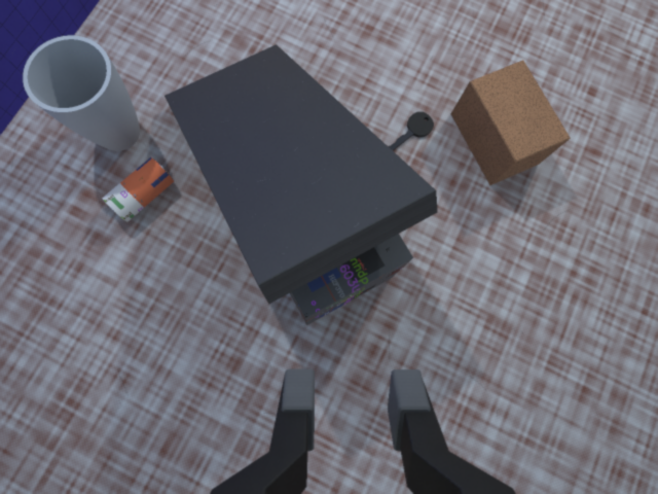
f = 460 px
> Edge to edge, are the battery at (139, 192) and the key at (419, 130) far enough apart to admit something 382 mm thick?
nope
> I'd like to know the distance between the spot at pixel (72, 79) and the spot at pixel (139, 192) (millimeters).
97
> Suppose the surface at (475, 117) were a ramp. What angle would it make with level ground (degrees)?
90
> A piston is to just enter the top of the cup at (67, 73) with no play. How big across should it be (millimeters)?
52
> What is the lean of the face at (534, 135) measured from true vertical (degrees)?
90
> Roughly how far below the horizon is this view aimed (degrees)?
77
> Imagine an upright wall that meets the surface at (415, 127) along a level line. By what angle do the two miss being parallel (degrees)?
89
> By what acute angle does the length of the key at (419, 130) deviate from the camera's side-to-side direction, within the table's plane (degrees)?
40
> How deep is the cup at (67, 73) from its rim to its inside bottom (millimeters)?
78
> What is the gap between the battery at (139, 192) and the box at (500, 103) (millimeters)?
246
